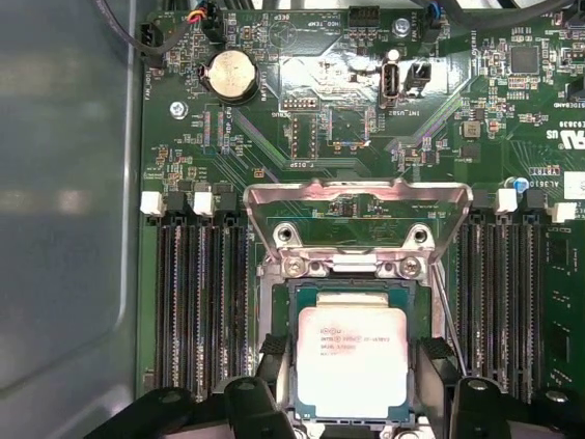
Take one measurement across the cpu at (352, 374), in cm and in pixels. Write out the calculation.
Physical size ≈ 4.5 cm
Endpoints: (352, 305), (352, 417)
Size in pixels = 417 - 305 = 112 px
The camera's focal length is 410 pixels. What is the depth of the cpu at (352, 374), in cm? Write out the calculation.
Distance from the camera = focal length * physical size / size in pixels = 410 * 4.5 / 112 = 16.5 cm
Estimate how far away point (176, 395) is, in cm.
10.1
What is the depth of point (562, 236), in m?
0.151
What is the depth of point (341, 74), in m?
0.176
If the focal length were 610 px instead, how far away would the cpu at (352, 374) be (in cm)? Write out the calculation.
Distance from the camera = focal length * physical size / size in pixels = 610 * 4.5 / 112 = 24.5 cm
